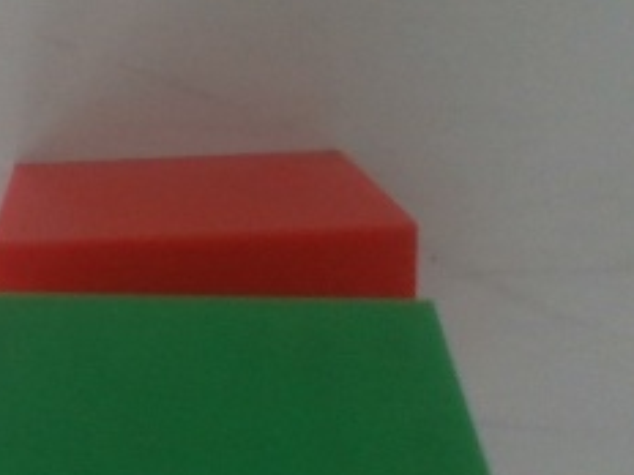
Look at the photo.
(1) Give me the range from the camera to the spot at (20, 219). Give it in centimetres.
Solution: 15.6cm
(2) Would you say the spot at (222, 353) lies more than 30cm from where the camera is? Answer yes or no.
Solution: No
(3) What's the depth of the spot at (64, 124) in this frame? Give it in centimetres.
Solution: 18.5cm
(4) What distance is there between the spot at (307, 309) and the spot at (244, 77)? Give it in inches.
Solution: 2.5in
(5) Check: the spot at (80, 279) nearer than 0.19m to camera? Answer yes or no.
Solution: Yes
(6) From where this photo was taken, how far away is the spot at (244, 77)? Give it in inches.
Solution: 7.4in
